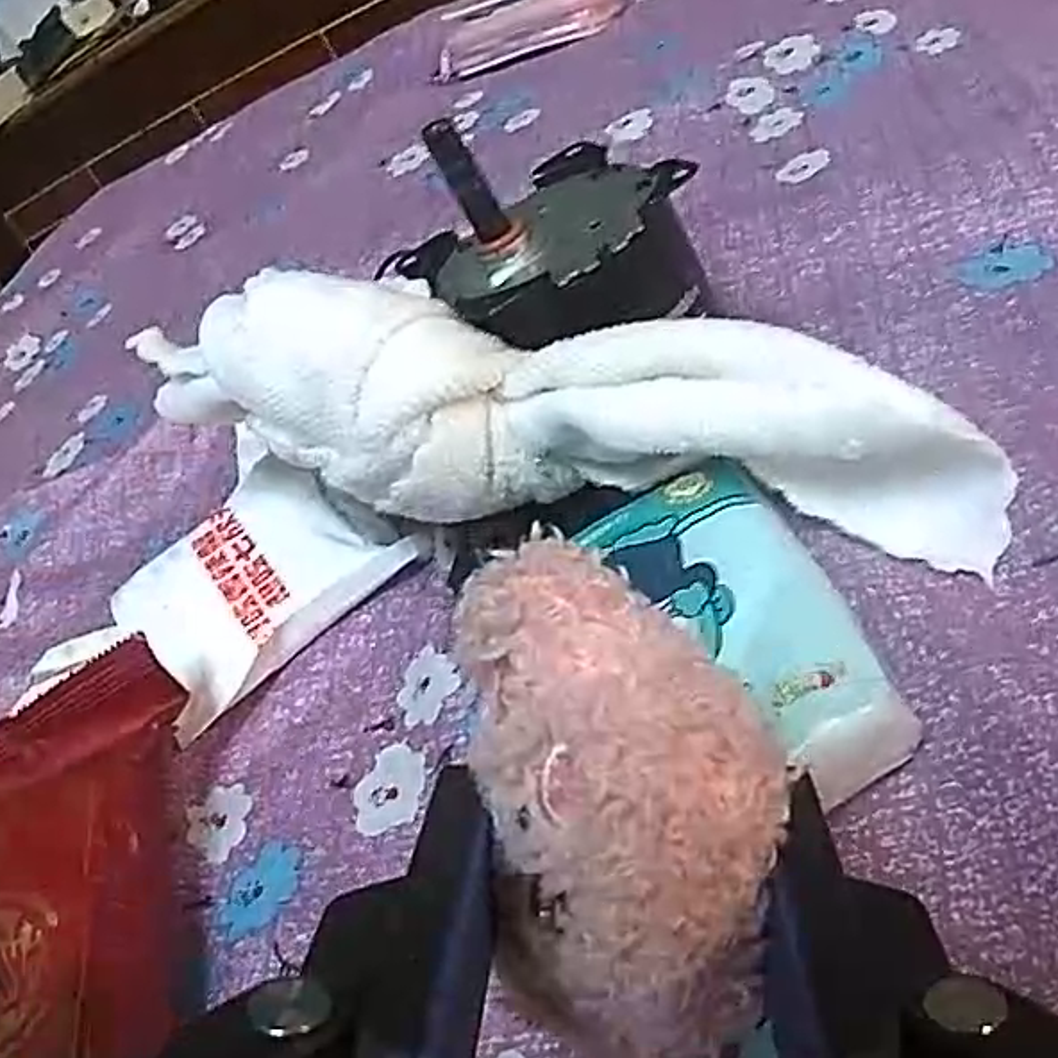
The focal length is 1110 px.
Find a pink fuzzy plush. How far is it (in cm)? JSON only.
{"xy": [631, 824], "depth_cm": 9.8}
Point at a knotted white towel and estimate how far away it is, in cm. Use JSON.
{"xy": [560, 410], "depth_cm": 20.0}
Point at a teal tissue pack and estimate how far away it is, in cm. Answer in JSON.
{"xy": [792, 624], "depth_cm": 17.4}
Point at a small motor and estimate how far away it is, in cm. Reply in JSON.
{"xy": [560, 240], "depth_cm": 22.8}
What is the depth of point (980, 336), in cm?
23.0
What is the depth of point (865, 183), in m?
0.30
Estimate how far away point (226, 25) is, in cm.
116.2
